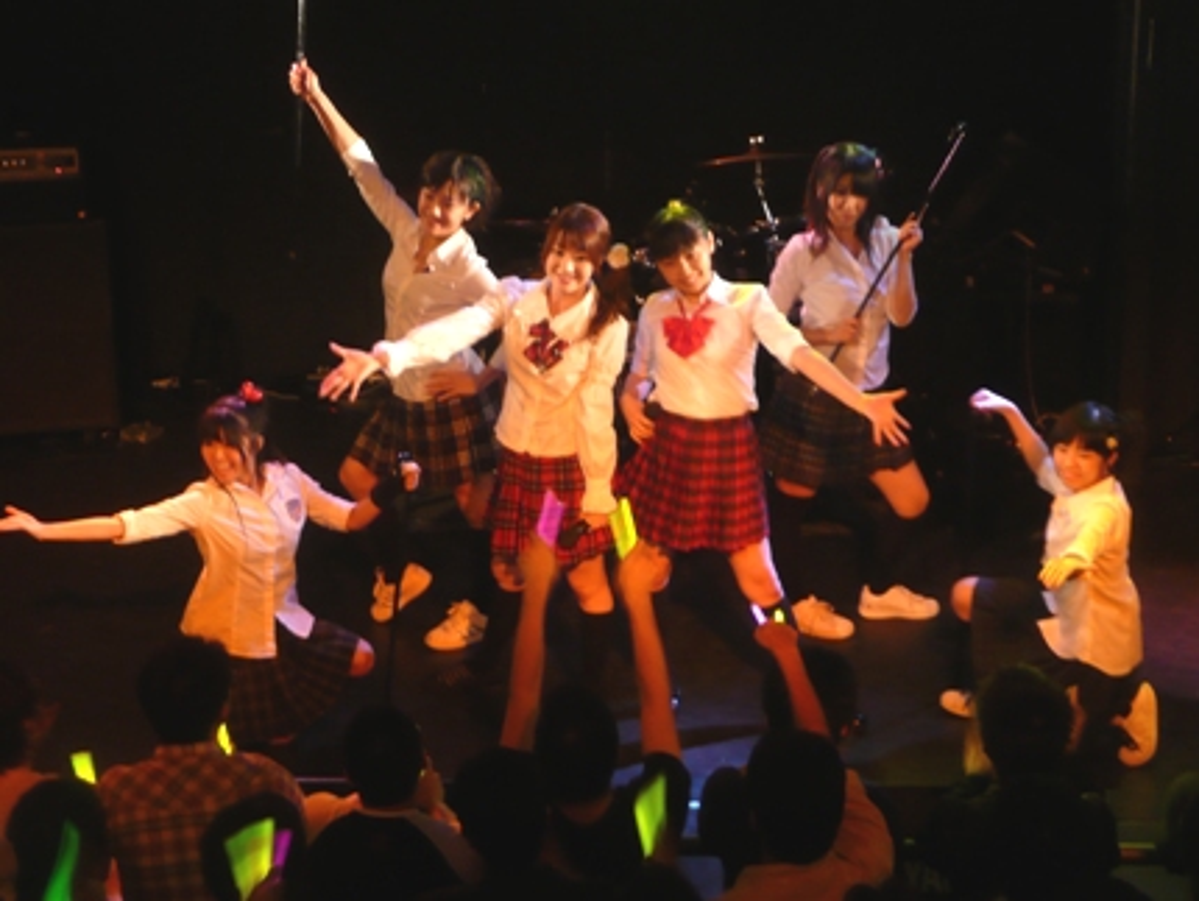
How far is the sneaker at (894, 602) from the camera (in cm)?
1020.8
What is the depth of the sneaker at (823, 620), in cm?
1005.5
